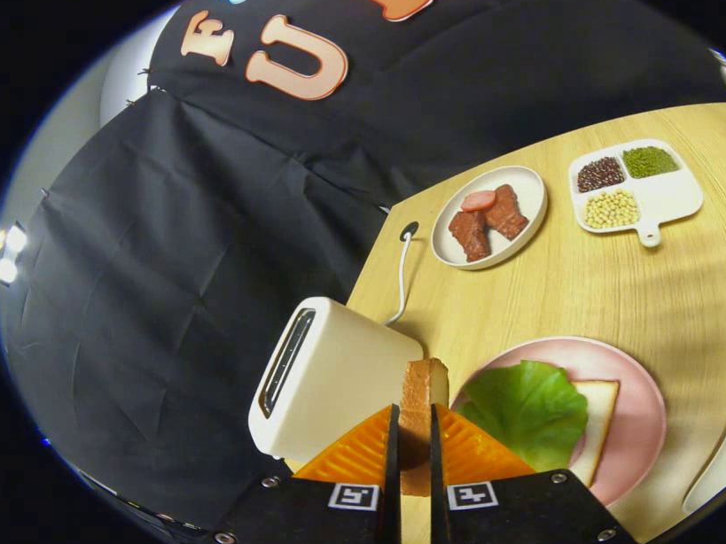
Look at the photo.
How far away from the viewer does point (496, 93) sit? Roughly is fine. 45 centimetres
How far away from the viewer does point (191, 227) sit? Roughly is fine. 86 centimetres
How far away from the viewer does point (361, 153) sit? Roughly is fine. 94 centimetres
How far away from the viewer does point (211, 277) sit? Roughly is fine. 87 centimetres
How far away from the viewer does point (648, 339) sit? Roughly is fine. 14 centimetres
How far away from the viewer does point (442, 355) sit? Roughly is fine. 34 centimetres
